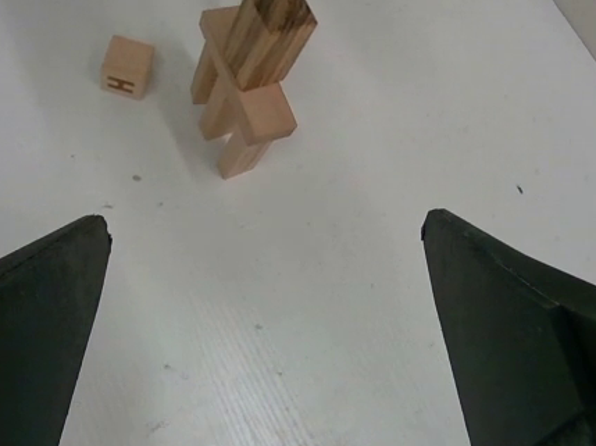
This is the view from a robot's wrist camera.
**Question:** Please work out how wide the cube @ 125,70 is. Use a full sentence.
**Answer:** Side to side, the width of the cube @ 125,70 is about 3.1 centimeters.

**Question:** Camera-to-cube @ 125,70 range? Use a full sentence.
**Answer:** The z-distance from the camera to the cube @ 125,70 is 37.3 centimeters.

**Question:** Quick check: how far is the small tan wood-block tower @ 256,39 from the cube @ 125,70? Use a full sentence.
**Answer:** The Euclidean distance from the small tan wood-block tower @ 256,39 to the cube @ 125,70 measures 12.6 centimeters.

